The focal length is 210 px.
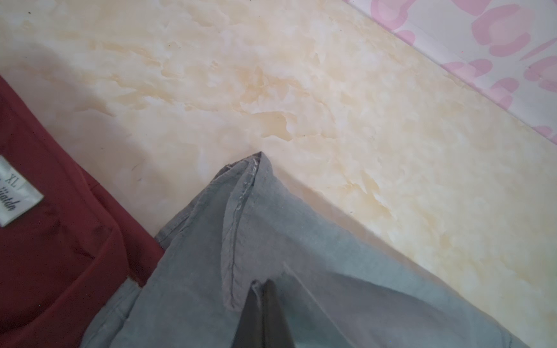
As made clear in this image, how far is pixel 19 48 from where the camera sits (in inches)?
5.85

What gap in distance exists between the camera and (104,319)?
4.28 inches

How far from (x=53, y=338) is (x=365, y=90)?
1.037 feet

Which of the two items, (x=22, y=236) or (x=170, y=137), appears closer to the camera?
(x=22, y=236)

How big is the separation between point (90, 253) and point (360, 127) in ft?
0.832

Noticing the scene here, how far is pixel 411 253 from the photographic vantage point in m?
0.221

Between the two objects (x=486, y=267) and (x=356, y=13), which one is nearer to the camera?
(x=486, y=267)

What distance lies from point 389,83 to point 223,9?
21.5cm

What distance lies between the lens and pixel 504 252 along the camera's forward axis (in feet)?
0.873

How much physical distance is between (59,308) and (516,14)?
505 mm

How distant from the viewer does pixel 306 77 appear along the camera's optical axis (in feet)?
0.785

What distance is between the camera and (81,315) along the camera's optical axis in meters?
0.099

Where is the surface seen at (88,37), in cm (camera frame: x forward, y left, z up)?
(16.9, 16.3, 10.9)

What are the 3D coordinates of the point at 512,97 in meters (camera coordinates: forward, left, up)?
(0.373, -0.371, 0.114)

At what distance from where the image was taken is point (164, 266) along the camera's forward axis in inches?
5.23

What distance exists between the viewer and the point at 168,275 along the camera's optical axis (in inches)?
5.20

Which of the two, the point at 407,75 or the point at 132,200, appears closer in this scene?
the point at 132,200

